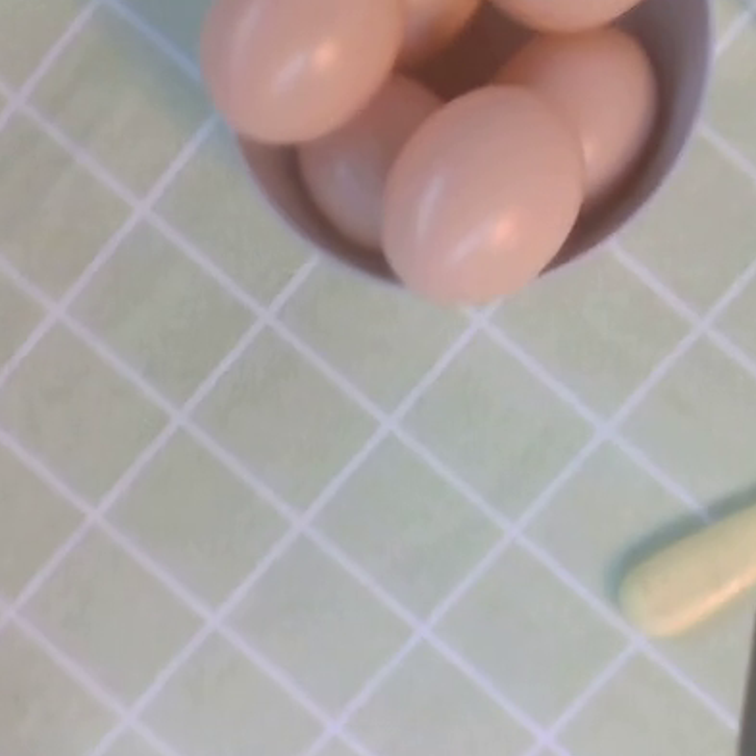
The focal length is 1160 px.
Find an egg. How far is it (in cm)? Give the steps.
Location: (295, 58)
Opposite edges: (201, 65), (393, 65)
Span in pixels = 393 - 201 = 192 px
Physical span ≈ 4.3 cm
Distance from the camera = focal length * physical span / span in pixels = 1160 * 4.3 / 192 = 26.0 cm
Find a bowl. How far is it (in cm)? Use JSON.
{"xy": [672, 24], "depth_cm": 28.5}
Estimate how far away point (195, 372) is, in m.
0.340
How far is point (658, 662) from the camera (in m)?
0.332
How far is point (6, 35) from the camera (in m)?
0.337
